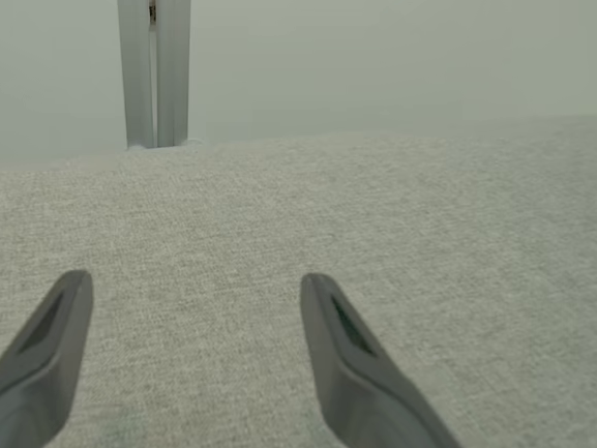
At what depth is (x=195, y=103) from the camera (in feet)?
1.977

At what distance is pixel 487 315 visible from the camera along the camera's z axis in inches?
6.85

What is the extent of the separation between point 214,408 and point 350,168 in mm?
171

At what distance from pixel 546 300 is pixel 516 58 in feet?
2.248

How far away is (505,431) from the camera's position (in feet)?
0.442

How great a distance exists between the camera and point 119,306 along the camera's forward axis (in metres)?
0.150

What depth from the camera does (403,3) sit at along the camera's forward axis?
0.662 metres

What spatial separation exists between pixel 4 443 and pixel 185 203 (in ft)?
0.536

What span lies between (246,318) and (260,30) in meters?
0.505

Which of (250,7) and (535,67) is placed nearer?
(250,7)

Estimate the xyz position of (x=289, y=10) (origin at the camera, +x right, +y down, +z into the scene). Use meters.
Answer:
(-0.013, -0.241, 0.599)

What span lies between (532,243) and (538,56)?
0.677 meters

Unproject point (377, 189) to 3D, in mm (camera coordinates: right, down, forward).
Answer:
(35, -15, 249)

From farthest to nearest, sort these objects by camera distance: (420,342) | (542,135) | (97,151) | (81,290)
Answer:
1. (97,151)
2. (542,135)
3. (420,342)
4. (81,290)

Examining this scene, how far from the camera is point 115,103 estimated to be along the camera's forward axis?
555mm

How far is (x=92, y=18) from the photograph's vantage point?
502 mm

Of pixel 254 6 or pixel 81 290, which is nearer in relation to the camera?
pixel 81 290

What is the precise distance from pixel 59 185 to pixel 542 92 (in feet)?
2.593

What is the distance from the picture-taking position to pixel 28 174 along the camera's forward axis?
0.241 metres

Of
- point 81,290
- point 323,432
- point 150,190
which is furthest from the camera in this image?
point 150,190

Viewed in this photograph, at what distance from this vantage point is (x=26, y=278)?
0.155m

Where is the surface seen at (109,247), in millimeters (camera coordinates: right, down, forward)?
(-69, 8, 178)
